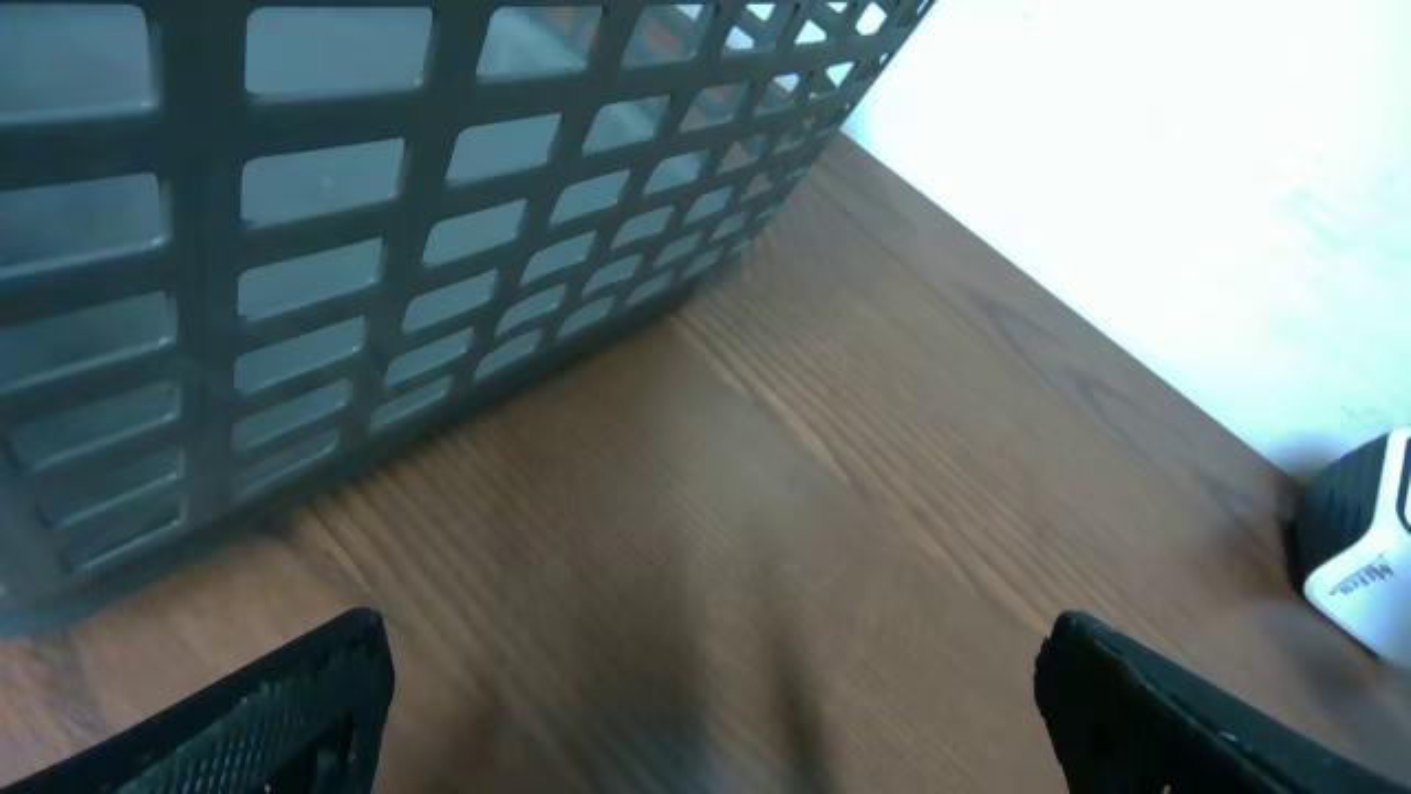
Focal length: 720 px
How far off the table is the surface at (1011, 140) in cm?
7.2 cm
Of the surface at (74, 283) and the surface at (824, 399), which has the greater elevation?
The surface at (74, 283)
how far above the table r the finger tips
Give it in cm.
13.8 cm
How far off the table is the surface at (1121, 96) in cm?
13.7 cm
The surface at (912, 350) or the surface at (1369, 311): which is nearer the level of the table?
The surface at (912, 350)
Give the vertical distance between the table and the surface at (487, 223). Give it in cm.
11.4 cm
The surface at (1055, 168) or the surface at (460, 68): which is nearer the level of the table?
The surface at (1055, 168)
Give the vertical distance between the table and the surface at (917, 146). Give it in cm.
2.5 cm
